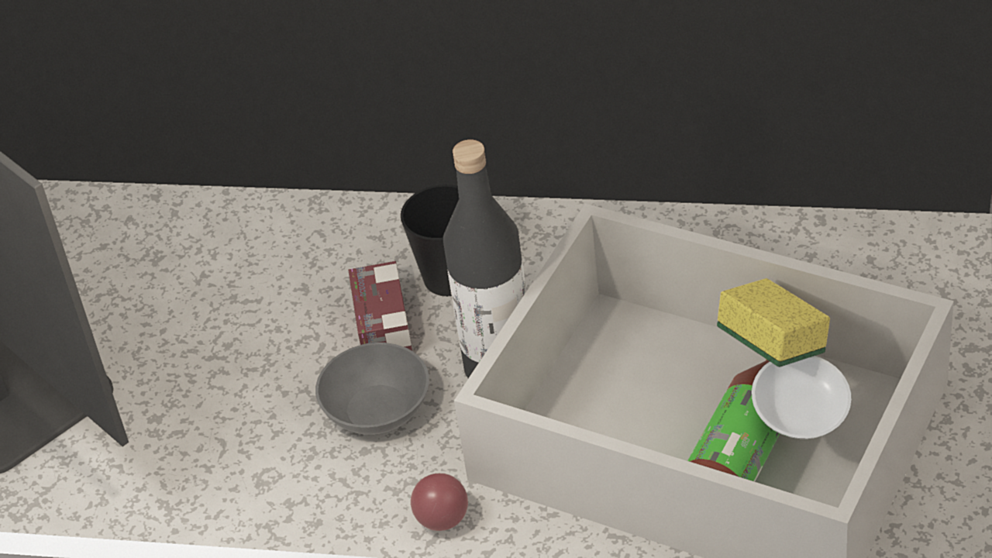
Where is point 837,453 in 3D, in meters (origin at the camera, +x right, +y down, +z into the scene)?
(0.340, 0.174, 2.100)

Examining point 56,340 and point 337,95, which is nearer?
point 56,340

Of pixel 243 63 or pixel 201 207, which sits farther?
pixel 243 63

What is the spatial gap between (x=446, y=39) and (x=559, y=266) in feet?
1.635

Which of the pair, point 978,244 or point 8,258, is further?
point 978,244

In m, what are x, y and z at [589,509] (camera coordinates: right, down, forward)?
(0.091, 0.225, 2.062)

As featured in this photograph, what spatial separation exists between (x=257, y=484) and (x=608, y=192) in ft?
2.432

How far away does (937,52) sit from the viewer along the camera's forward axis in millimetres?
2456

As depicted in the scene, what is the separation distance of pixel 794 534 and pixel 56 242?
717mm

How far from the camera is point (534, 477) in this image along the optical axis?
2.068m

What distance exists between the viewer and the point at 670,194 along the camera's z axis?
2.681 meters

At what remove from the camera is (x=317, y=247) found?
2394 millimetres

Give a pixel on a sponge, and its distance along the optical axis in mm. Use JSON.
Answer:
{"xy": [773, 322], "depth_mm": 2052}

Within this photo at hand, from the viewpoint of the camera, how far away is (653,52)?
252.3cm

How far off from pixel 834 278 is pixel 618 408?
0.848 ft

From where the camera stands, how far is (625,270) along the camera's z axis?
2.247 metres

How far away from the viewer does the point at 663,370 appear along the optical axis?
2.203 metres

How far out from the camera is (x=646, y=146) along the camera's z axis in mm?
2630

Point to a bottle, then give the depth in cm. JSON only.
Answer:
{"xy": [480, 258], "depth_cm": 207.9}
